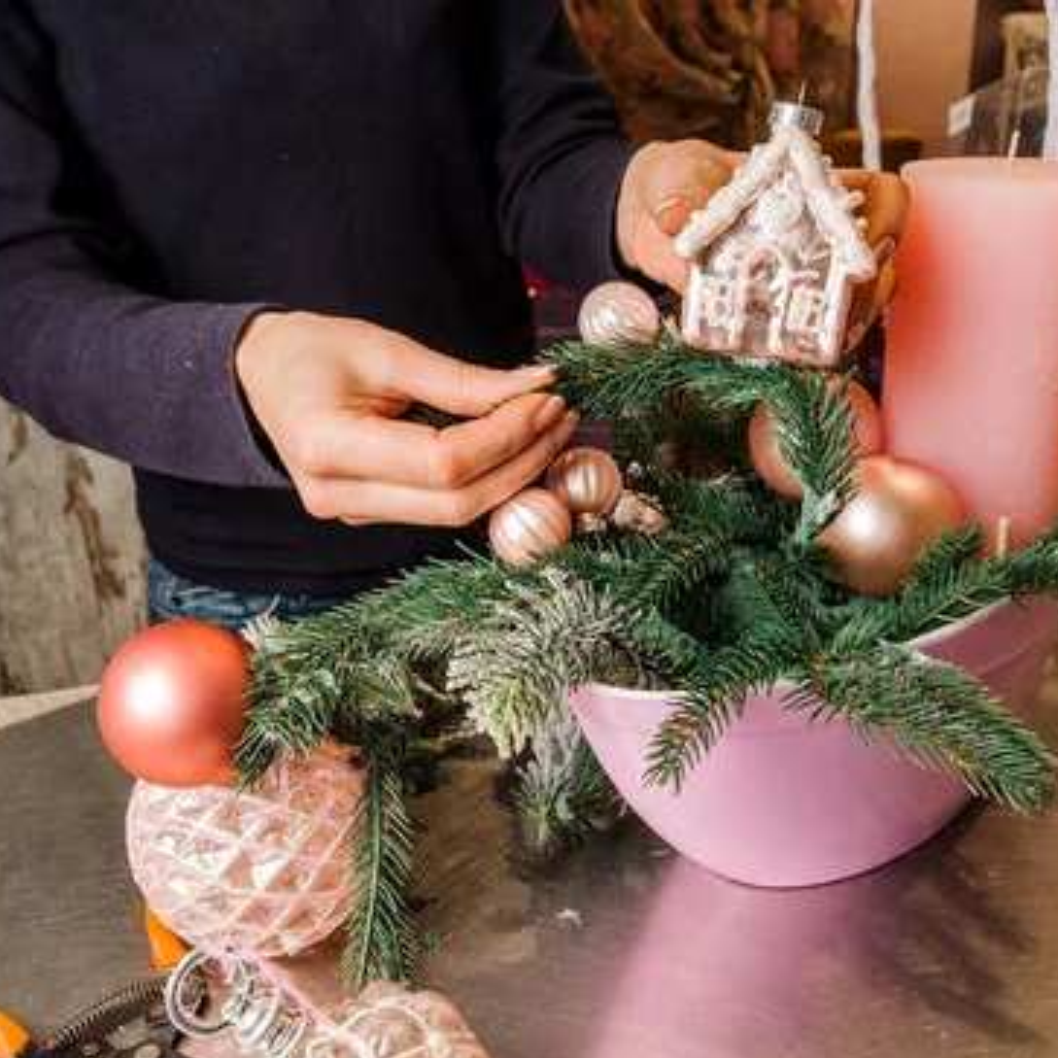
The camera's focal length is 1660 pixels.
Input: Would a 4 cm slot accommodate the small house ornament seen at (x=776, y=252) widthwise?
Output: Nope
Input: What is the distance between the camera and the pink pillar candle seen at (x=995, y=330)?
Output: 65.7 cm
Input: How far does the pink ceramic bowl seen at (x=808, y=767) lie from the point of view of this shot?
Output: 64.2 cm
